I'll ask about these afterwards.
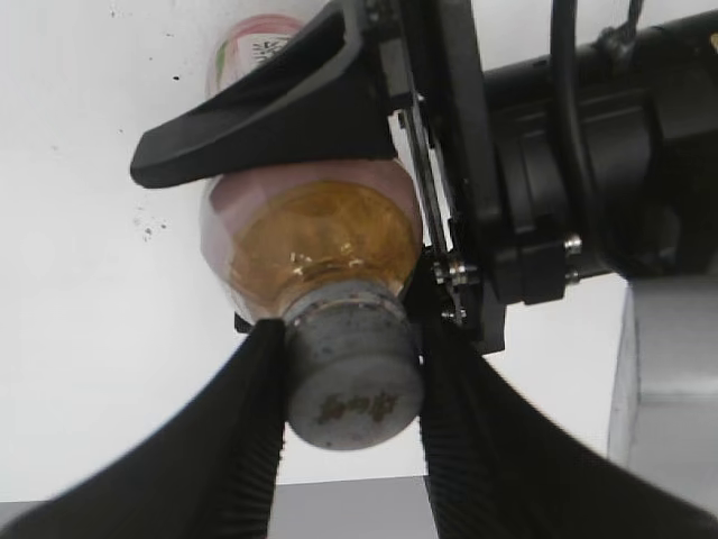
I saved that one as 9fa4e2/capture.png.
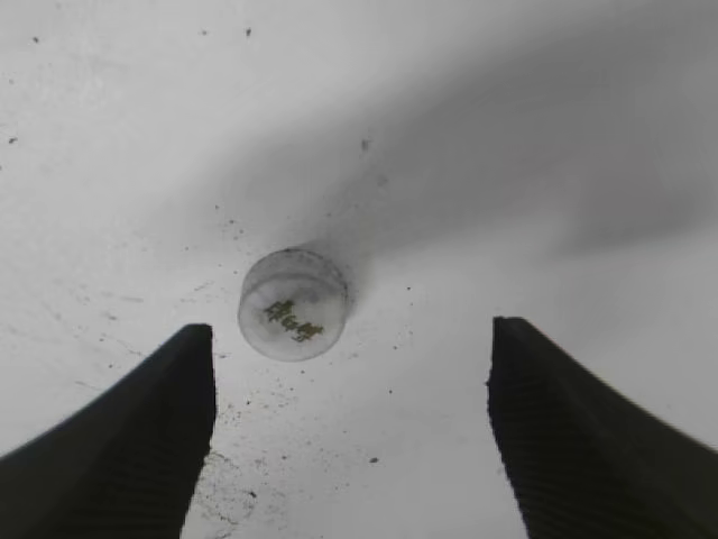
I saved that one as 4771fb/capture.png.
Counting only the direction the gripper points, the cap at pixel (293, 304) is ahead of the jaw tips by 2.4 cm.
